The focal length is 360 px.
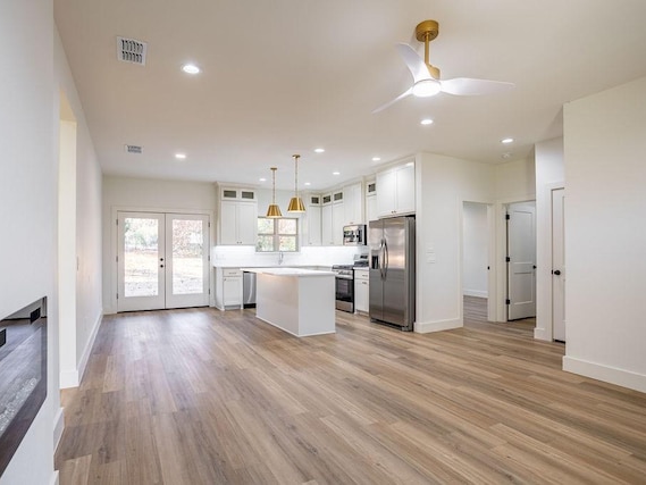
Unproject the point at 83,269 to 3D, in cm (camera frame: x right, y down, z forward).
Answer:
(-263, 30, 381)

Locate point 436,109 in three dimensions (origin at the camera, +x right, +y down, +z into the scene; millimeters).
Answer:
(1220, -1434, 3931)

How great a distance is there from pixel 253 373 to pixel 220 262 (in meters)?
4.74

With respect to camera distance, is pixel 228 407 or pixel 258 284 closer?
pixel 228 407

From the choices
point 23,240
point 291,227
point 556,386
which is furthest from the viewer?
point 291,227

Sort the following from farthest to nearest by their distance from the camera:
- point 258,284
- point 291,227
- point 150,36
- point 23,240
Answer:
point 291,227, point 258,284, point 150,36, point 23,240

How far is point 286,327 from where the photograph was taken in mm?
5561

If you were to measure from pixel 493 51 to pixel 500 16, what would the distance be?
454 mm

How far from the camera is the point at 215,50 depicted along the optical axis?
2.68 metres

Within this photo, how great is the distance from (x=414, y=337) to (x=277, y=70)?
403 centimetres

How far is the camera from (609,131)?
3627 millimetres

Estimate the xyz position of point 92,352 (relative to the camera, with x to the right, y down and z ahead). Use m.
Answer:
(-2.88, 1.37, 4.34)

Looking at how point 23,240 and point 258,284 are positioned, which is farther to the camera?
point 258,284

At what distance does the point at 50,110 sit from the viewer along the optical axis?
1.88 m

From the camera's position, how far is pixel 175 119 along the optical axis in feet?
13.3

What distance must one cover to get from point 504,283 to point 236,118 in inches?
208

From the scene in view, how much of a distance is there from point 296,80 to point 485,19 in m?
1.51

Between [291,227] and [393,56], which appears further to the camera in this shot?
[291,227]

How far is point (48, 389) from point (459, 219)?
19.0ft

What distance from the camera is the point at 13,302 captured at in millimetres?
1263

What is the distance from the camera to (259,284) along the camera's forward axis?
6.64 meters

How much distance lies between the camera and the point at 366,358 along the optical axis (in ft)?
13.9

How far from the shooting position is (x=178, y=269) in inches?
302
